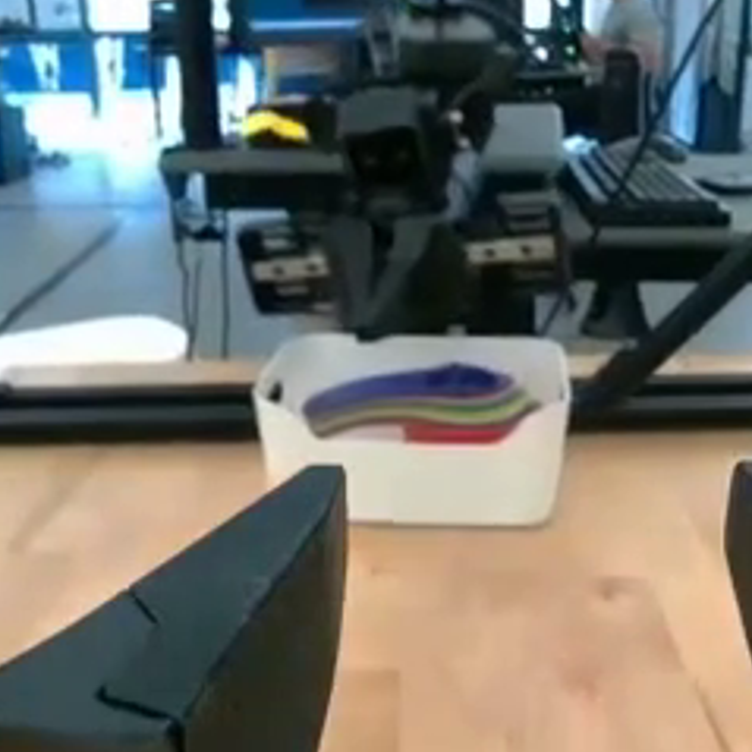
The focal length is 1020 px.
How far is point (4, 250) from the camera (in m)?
4.797
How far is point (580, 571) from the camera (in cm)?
58.2
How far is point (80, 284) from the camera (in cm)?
413.5
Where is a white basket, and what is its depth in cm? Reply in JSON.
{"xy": [420, 482], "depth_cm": 62.2}
